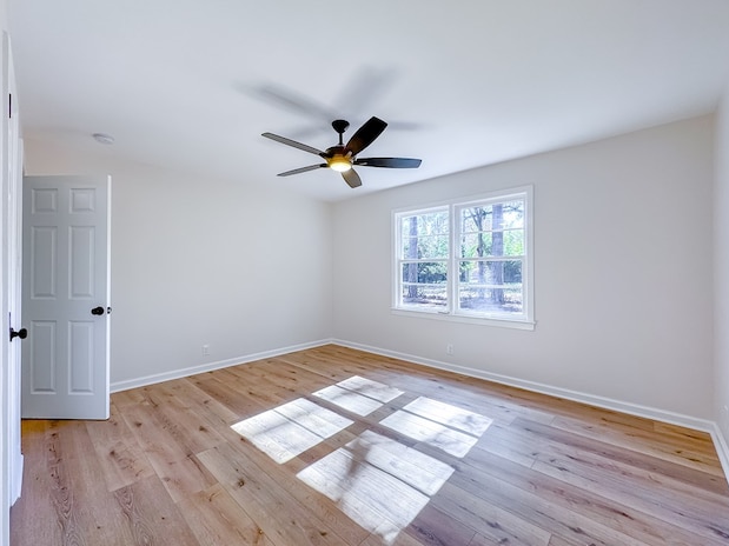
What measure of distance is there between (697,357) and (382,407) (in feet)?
8.70

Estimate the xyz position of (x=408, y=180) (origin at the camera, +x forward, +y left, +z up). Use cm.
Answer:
(446, -58, 124)

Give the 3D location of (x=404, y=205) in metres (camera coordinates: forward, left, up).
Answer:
(4.75, -0.57, 0.97)

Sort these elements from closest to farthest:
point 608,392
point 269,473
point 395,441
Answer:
point 269,473 < point 395,441 < point 608,392

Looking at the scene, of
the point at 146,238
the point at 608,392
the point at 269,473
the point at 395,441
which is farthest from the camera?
the point at 146,238

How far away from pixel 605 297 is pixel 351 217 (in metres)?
3.59

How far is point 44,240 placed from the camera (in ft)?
9.11

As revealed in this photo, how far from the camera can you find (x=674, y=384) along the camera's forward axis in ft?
9.33

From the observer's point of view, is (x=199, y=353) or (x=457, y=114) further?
(x=199, y=353)

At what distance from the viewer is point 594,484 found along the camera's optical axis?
6.76 feet

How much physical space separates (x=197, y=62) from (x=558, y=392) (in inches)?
162

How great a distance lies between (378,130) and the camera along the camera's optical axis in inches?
86.7

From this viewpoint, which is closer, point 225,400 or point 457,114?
point 457,114

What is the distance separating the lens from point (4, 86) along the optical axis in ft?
4.16

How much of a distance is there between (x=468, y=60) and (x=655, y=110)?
1734mm

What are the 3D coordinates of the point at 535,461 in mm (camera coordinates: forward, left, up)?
(2287, -1165, -1290)

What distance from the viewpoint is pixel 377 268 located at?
5108 millimetres

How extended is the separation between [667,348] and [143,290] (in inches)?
204

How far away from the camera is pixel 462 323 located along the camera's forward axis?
13.6ft

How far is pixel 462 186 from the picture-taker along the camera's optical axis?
13.6 ft

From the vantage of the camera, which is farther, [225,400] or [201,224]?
[201,224]

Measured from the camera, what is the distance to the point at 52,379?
282 centimetres

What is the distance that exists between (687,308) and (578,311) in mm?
765
